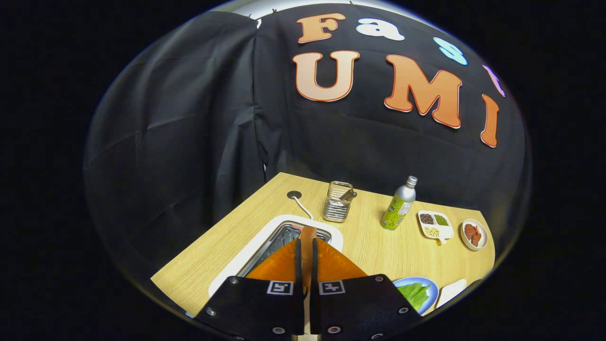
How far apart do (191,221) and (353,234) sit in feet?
2.403

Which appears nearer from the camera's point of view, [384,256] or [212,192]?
[384,256]

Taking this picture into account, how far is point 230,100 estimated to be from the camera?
0.616 metres

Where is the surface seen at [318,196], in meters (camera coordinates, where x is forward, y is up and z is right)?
(0.566, -0.081, 0.043)

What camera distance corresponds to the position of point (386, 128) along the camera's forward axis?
1.803 feet

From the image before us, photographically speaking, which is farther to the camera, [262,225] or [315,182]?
[315,182]

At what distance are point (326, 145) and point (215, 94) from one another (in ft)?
2.043

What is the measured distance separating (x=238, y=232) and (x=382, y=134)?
0.659 metres

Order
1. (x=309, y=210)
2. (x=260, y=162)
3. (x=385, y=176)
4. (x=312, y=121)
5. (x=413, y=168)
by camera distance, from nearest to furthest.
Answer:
(x=309, y=210) < (x=413, y=168) < (x=385, y=176) < (x=312, y=121) < (x=260, y=162)

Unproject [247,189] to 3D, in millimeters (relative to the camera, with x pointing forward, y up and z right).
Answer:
(896, -85, -365)

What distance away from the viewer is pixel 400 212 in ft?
1.200

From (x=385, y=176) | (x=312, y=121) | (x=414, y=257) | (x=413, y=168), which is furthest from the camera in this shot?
(x=312, y=121)

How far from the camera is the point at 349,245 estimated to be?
361mm

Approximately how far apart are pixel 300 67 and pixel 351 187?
2.237ft

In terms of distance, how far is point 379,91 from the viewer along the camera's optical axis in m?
0.481

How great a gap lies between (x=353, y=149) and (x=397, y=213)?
15.62 inches

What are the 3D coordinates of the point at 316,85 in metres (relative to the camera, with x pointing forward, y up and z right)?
(0.596, 0.487, 0.043)

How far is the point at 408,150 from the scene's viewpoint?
542 mm

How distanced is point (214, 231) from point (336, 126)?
26.24 inches

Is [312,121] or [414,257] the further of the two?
[312,121]

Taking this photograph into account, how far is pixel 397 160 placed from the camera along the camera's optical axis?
586 millimetres

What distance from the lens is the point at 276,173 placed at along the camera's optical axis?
39.44 inches

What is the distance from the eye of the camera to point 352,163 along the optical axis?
27.82 inches
